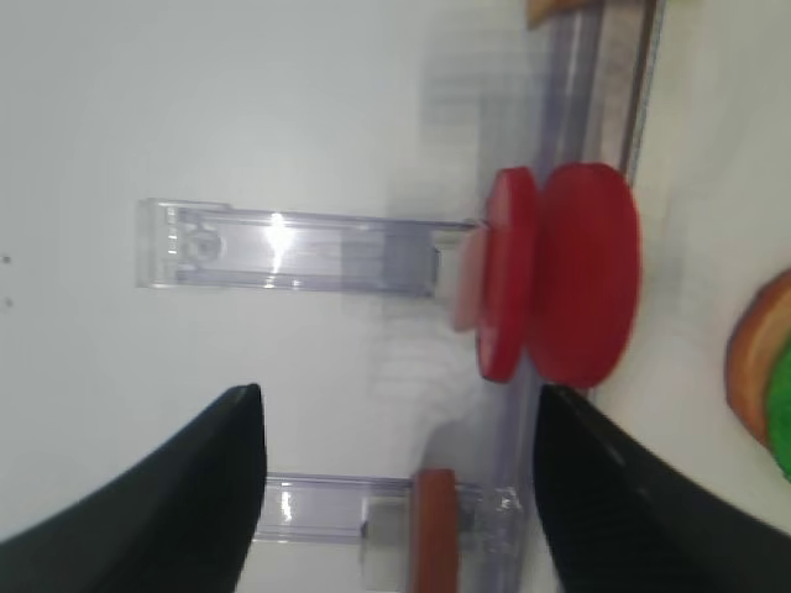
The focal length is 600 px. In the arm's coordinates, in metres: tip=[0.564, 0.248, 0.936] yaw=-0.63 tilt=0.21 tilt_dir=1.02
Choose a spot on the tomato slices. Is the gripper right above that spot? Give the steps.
Tomato slices: pixel (561, 271)
Going straight down, the gripper lands at: (401, 274)
Gap right in the image ≈ 0.056 m
Gap up in the image ≈ 0.012 m
Image right, in the arm's axes = (cos(yaw), sin(yaw)) = (cos(-0.63), sin(-0.63)) = (0.808, -0.589)
Image up, in the arm's axes = (-sin(yaw), cos(yaw)) = (0.589, 0.808)
Move = gap right × image right + gap up × image up = 0.056 × (0.808, -0.589) + 0.012 × (0.589, 0.808) = (0.052, -0.023) m
Goal = tip + move = (0.564, 0.248) + (0.052, -0.023) = (0.616, 0.225) m
Distance to move = √(0.052² + (-0.023)²) = 0.057 m
Lined up (within 0.02 m)? 0.057 ≥ 0.02, so no
